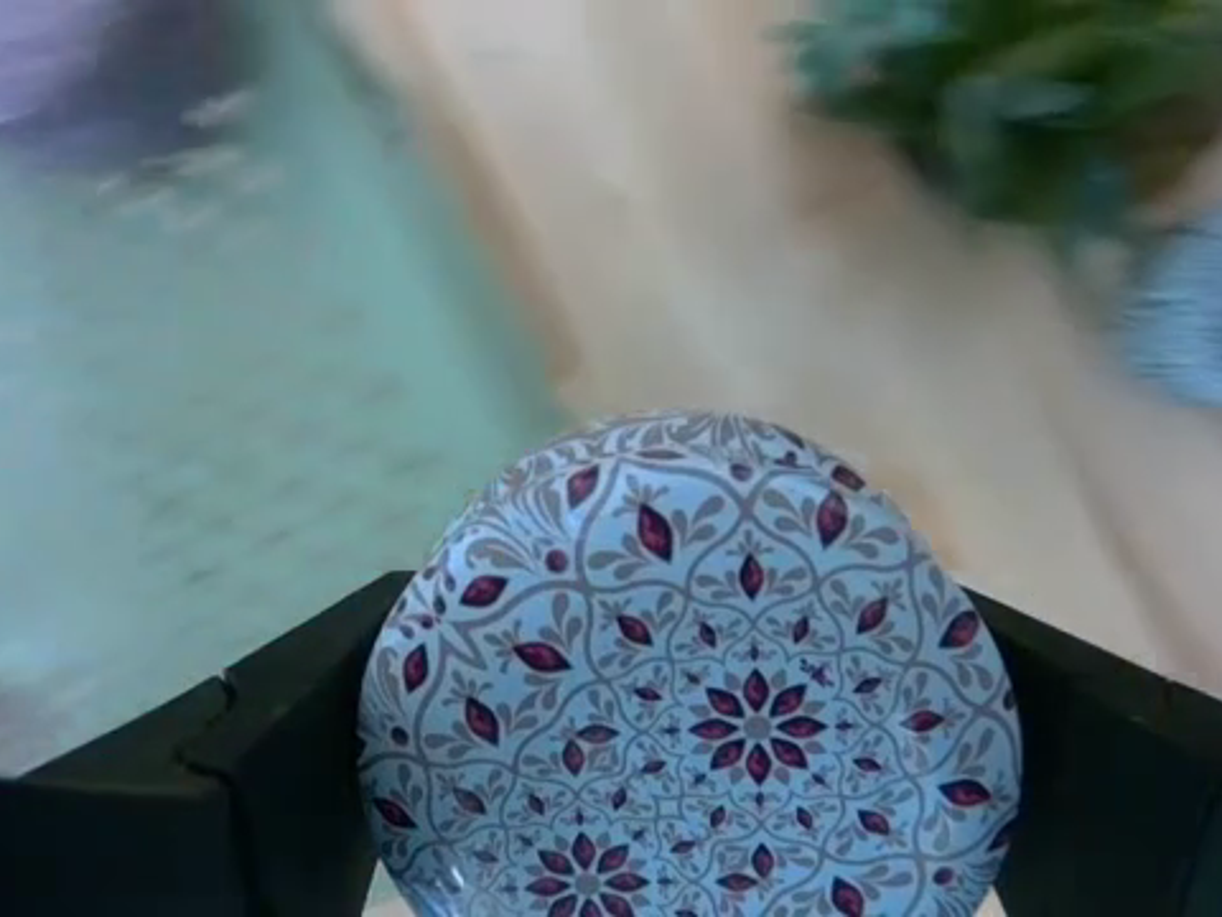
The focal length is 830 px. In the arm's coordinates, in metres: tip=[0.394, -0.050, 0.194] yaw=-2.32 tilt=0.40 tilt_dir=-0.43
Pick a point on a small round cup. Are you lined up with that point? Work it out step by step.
Small round cup: at (693, 676)
Spot straight below the gripper: (668, 611)
Offset right in the picture ≈ 0.004 m
Offset up in the picture ≈ 0.000 m
Picture right, in the arm's axes = (cos(yaw), sin(yaw)) = (cos(-2.32), sin(-2.32)) = (-0.681, -0.732)
Picture up, in the arm's axes = (-sin(yaw), cos(yaw)) = (0.732, -0.681)
Move = offset right · picture right + offset up · picture up = 0.004 · (-0.681, -0.732) + 0.000 · (0.732, -0.681) = (-0.003, -0.003) m
Goal = tip + move = (0.394, -0.050) + (-0.003, -0.003) = (0.391, -0.053) m
Distance to move = √((-0.003)² + (-0.003)²) = 0.004 m
Lined up (within 0.02 m)? 0.004 < 0.02, so yes
